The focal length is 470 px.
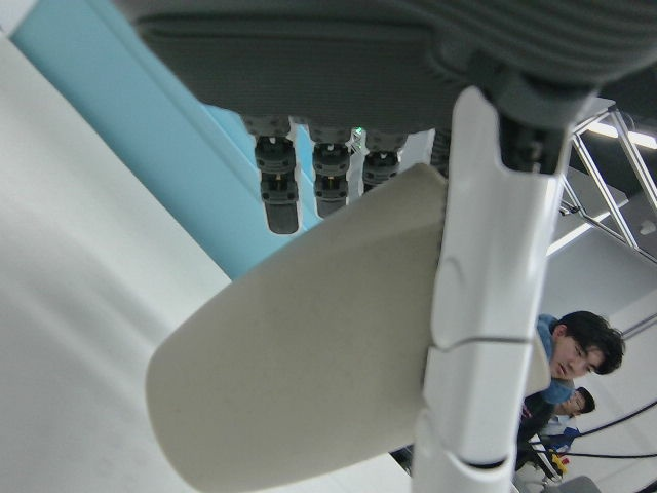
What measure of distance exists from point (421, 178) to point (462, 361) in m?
0.05

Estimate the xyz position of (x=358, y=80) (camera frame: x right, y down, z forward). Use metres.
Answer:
(0.005, -0.029, 0.083)

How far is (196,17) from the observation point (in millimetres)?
75

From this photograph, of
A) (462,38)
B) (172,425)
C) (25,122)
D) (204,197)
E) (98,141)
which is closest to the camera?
(462,38)

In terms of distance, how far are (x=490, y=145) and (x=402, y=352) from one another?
0.175 feet

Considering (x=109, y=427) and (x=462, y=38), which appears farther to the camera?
(x=109, y=427)

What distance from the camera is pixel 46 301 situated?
0.849ft

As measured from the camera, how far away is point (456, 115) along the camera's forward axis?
0.08 m

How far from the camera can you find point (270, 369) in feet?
0.38

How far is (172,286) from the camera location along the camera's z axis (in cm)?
37.2

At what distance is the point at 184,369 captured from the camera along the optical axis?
0.422 ft

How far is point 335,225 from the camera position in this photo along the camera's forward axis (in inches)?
4.69

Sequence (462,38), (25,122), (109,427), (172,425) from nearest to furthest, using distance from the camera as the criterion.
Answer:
1. (462,38)
2. (172,425)
3. (109,427)
4. (25,122)

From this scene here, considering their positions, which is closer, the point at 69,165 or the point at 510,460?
the point at 510,460

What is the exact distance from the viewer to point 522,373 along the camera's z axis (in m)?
0.08

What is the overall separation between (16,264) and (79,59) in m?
0.22

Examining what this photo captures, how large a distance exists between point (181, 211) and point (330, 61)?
15.41 inches

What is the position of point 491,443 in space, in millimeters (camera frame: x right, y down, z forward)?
(28, 35, 83)

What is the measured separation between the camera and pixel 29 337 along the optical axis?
0.24 m

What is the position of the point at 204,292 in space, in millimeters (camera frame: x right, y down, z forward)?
(-107, 41, 406)

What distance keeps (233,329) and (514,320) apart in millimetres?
70

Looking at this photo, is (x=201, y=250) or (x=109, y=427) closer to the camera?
(x=109, y=427)
